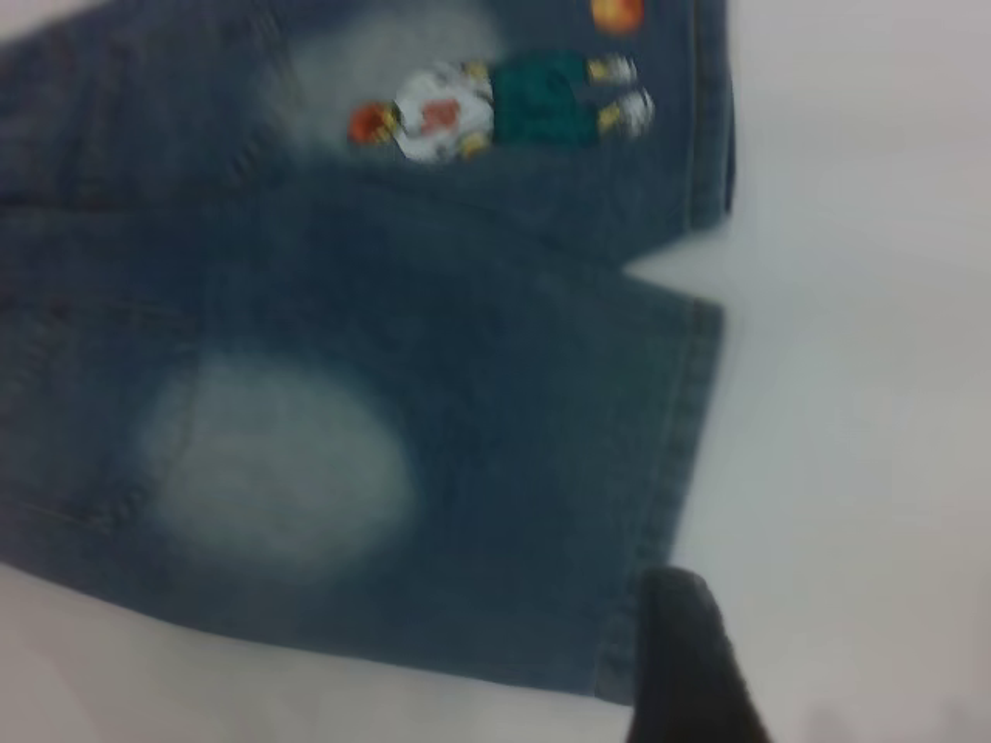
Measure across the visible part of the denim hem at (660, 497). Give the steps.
Physical size: about 18.1 cm
Endpoints: (608, 699), (711, 306)
Apparent size = sqrt((711 - 608)^2 + (699 - 306)^2) = 406 px
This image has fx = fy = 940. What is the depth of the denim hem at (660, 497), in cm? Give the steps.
Depth = focal length * physical size / apparent size = 940 * 18.1 / 406 = 41.9 cm
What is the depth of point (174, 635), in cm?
45.2
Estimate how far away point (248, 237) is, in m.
0.500
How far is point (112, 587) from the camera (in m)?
0.462
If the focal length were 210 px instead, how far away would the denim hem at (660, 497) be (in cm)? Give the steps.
Depth = focal length * physical size / apparent size = 210 * 18.1 / 406 = 9.4 cm
